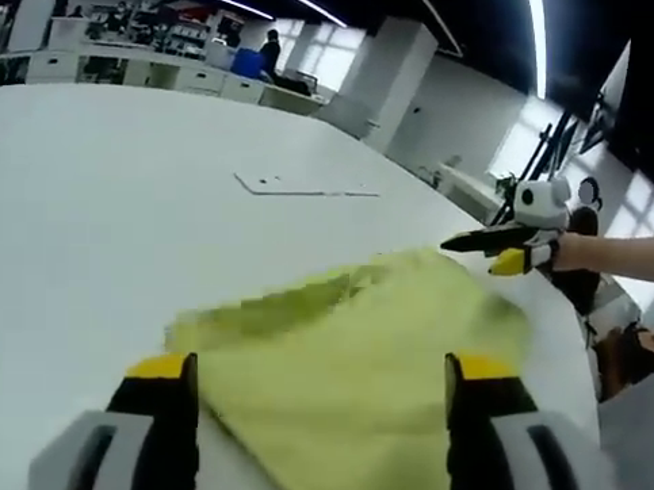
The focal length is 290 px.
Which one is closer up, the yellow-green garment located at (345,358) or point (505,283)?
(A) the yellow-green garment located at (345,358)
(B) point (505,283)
A
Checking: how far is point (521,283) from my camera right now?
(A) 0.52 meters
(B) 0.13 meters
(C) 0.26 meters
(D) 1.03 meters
A
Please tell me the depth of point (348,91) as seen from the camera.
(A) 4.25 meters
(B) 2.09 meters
A
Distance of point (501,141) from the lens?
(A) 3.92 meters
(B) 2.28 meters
A
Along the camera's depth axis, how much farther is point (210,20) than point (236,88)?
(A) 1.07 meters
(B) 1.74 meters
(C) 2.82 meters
C
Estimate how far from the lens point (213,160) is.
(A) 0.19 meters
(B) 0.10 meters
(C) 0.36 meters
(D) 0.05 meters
C
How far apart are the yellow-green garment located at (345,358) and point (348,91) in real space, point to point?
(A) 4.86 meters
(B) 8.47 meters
A
